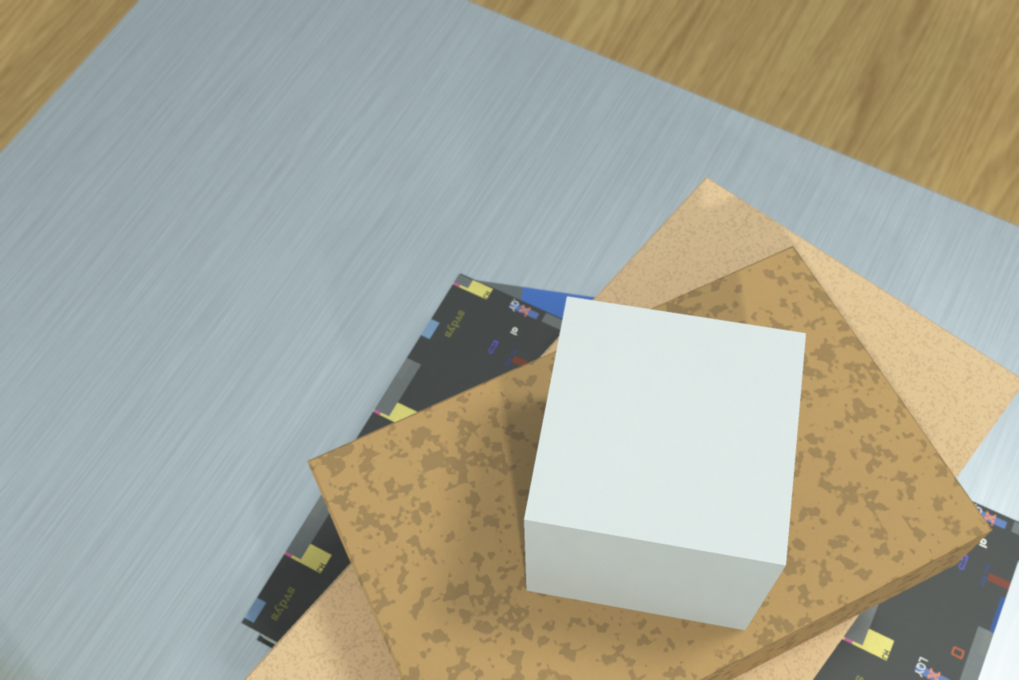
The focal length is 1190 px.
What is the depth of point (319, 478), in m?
0.301
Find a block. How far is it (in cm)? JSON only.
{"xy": [665, 463], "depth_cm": 24.5}
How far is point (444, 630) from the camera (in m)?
0.282
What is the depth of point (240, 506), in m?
0.415
